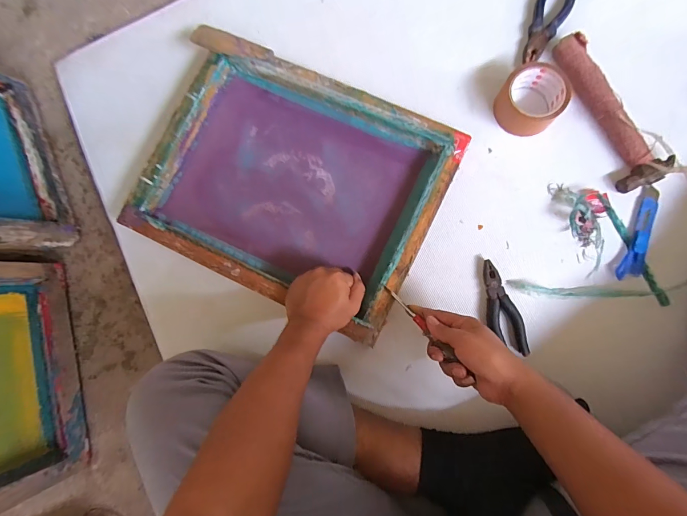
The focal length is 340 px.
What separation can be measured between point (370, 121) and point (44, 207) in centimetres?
59.9

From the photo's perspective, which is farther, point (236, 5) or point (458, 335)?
point (236, 5)

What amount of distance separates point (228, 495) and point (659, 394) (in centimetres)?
56.8

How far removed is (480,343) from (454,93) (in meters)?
0.409

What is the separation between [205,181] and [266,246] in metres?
0.155

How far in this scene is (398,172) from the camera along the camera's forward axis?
21.89 inches

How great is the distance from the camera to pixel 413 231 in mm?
521

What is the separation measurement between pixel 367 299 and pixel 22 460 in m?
0.585

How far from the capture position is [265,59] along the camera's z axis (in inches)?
21.66

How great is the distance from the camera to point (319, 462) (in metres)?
0.412

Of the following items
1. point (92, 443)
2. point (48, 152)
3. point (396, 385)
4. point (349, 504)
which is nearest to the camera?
point (349, 504)

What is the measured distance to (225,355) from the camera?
47.1 cm

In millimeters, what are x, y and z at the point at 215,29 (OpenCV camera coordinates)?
(-206, -367, 551)

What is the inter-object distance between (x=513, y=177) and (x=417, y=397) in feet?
1.231

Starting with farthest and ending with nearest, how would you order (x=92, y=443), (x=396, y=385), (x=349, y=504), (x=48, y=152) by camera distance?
(x=48, y=152)
(x=92, y=443)
(x=396, y=385)
(x=349, y=504)

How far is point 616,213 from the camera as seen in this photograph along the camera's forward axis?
519 mm

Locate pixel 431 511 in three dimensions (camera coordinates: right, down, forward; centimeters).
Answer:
(11.7, 33.5, 45.3)

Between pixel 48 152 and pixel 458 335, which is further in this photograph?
pixel 48 152

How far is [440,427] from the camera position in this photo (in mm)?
488

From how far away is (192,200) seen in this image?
0.583 meters

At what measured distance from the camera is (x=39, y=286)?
23.38 inches

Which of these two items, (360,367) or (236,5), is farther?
(236,5)

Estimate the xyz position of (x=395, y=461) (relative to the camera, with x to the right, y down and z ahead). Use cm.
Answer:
(6.9, 26.8, 45.1)
